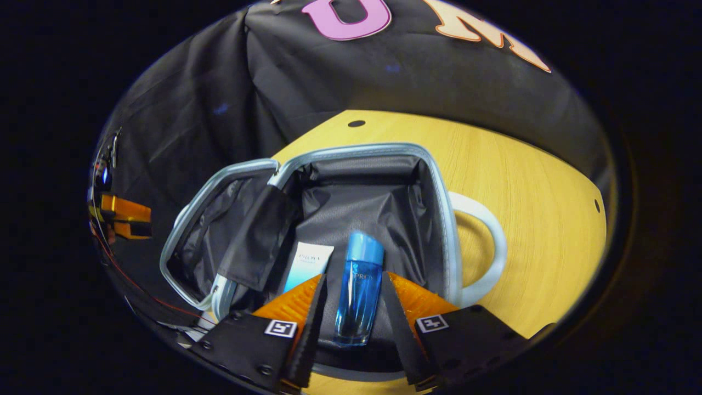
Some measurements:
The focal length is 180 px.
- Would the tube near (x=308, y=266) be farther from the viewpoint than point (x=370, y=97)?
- No
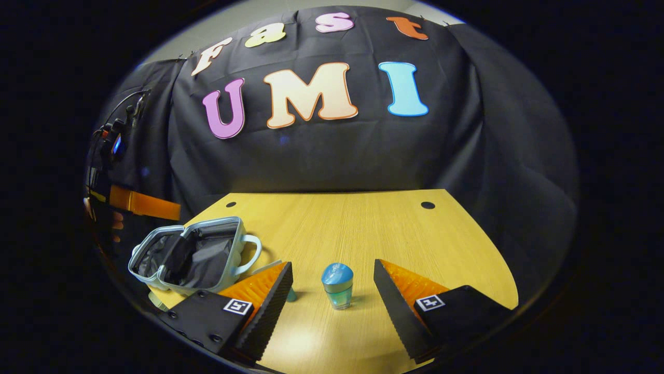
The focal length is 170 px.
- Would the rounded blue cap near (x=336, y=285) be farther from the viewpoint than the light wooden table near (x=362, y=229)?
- No
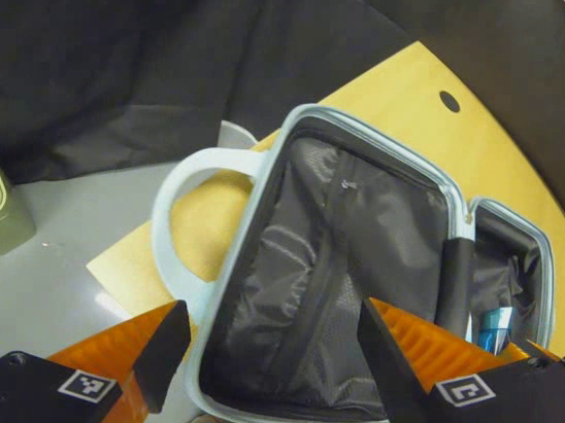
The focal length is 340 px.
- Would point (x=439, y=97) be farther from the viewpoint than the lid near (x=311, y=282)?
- Yes
